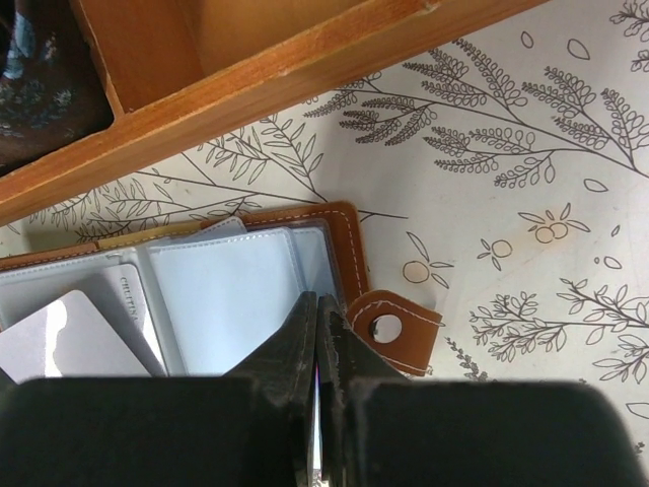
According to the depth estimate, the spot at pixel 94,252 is 16.4 cm from the camera.
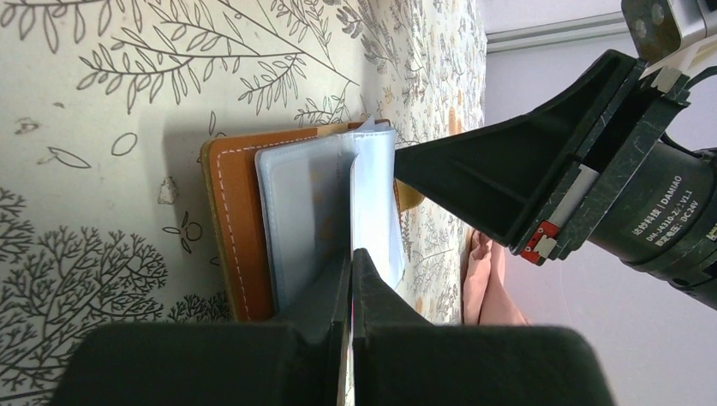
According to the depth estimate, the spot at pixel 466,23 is 47.3 cm from the camera.
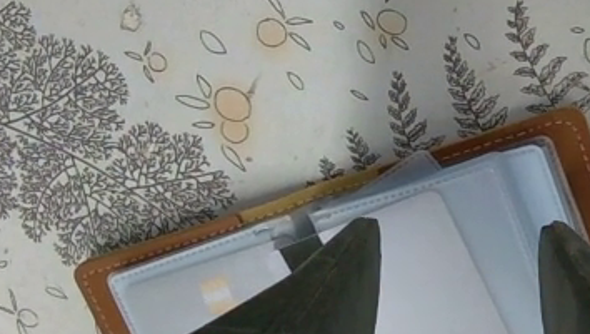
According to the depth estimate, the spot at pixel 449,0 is 18.4 cm from the camera.
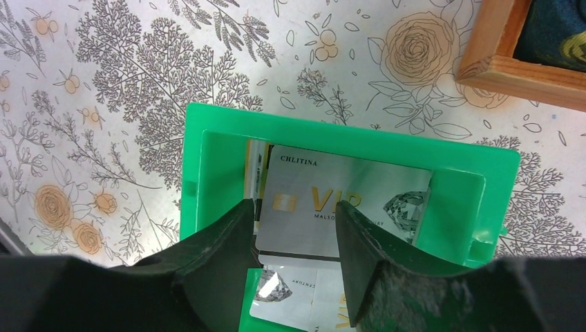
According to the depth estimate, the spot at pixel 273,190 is 14.9 cm from the camera.
